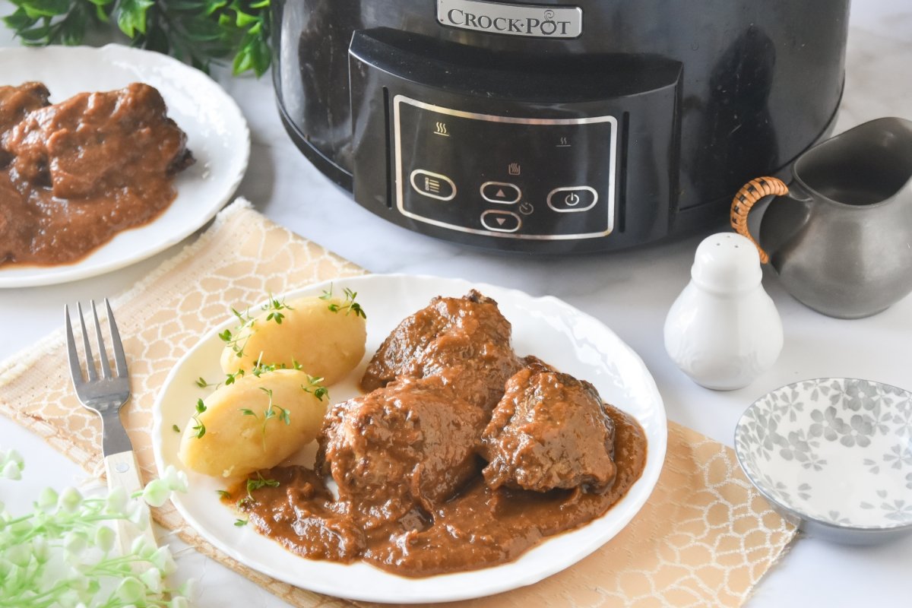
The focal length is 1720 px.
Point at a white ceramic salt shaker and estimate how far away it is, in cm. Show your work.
Position in the image: (723, 316)
Endpoints: (721, 389), (726, 232)
Size in pixels = √((726 − 721)² + (389 − 232)²) = 157 px
Real size ≈ 8.0 cm
Depth = focal length × real size / size in pixels = 1720 × 8.0 / 157 = 87.6 cm
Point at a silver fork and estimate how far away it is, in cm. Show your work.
Position in the image: (109, 410)
Endpoints: (78, 304), (128, 552)
Size in pixels = √((128 − 78)² + (552 − 304)²) = 253 px
Real size ≈ 13.1 cm
Depth = focal length × real size / size in pixels = 1720 × 13.1 / 253 = 89.1 cm
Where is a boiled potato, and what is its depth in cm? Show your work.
Position in the image: (252, 431)
Endpoints: (182, 458), (327, 398)
Size in pixels = √((327 − 182)² + (458 − 398)²) = 157 px
Real size ≈ 7.6 cm
Depth = focal length × real size / size in pixels = 1720 × 7.6 / 157 = 83.3 cm
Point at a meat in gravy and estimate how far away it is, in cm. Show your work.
Position in the image: (451, 455)
Endpoints: (242, 510), (625, 415)
Size in pixels = √((625 − 242)² + (510 − 415)²) = 395 px
Real size ≈ 18.8 cm
Depth = focal length × real size / size in pixels = 1720 × 18.8 / 395 = 81.9 cm
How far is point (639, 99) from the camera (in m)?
0.88
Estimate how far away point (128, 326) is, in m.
0.96
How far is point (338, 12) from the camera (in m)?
0.92
